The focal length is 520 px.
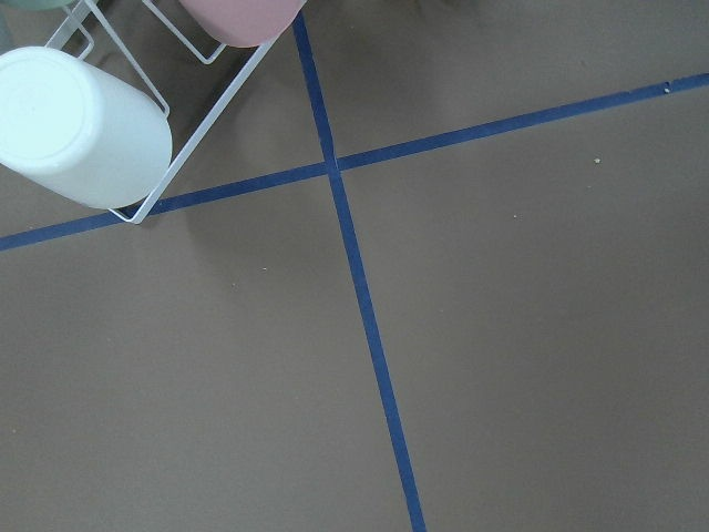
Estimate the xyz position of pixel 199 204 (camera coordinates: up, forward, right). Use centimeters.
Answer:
(4.9, 39.1, -11.8)

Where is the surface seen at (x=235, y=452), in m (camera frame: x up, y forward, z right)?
(-0.138, 0.387, -0.090)

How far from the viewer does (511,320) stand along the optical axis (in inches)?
15.41

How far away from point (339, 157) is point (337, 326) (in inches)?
5.05

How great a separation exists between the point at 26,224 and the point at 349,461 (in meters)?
0.30

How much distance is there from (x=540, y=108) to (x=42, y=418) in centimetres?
44.4

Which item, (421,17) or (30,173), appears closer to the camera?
(30,173)

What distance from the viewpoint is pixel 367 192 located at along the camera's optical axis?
15.45 inches

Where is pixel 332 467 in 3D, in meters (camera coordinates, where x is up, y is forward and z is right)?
(-0.149, 0.387, -0.017)

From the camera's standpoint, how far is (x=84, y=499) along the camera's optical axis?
38.5 centimetres

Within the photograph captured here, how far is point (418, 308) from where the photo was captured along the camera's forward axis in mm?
391

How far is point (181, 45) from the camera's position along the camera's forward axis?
39.3 centimetres

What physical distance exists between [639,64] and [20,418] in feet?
1.78

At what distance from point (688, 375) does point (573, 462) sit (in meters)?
0.11

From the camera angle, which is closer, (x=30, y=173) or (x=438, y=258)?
(x=30, y=173)

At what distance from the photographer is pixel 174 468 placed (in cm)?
38.6

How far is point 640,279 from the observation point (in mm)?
393

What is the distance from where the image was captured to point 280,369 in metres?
0.39

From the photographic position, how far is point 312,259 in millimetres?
391

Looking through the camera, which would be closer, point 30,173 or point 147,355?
point 30,173

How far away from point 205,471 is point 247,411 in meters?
0.06
